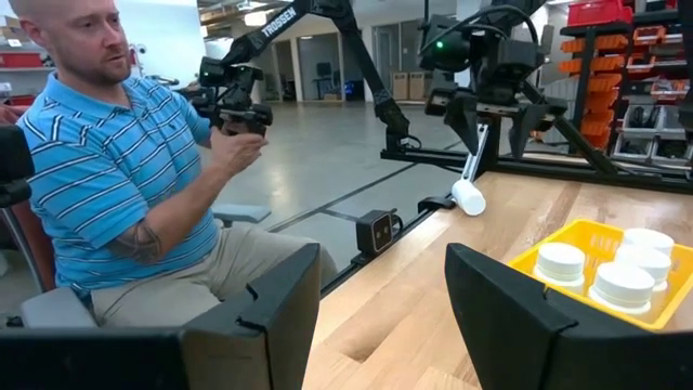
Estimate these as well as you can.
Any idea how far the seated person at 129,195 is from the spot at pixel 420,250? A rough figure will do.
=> 19 inches
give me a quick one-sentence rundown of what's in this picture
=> A man in a blue striped polo sits beside a wooden table holding a black control device, while a black robot arm holds a white bottle near a yellow bin of white-lidded containers.
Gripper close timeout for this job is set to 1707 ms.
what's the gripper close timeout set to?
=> 1707 ms
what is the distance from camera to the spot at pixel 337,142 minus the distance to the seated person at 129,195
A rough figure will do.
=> 176 inches
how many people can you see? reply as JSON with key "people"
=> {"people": 1}
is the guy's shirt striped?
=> Yes, it's striped.
